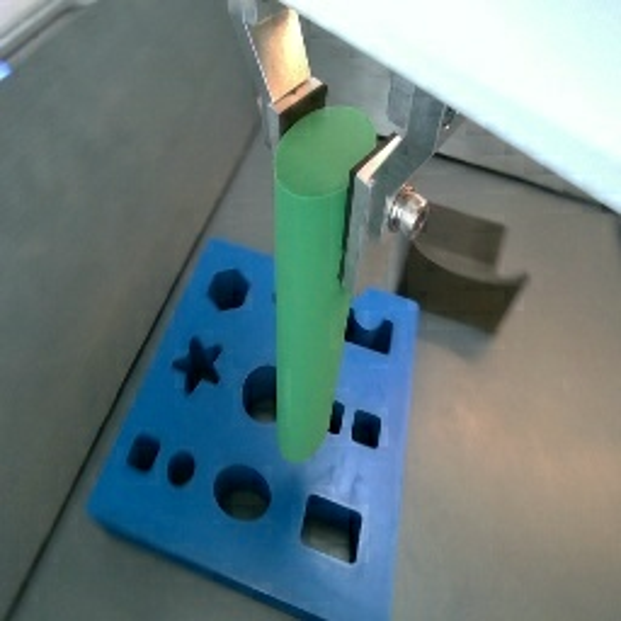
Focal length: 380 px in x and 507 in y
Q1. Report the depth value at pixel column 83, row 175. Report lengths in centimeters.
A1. 37.1 cm

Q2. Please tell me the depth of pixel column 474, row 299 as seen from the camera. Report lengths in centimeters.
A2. 41.1 cm

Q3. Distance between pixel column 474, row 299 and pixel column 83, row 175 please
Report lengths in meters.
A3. 0.414 m

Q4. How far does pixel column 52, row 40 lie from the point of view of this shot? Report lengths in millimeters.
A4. 365 mm

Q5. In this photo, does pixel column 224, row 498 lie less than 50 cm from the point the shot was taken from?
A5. Yes

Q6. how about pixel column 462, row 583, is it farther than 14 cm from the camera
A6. Yes

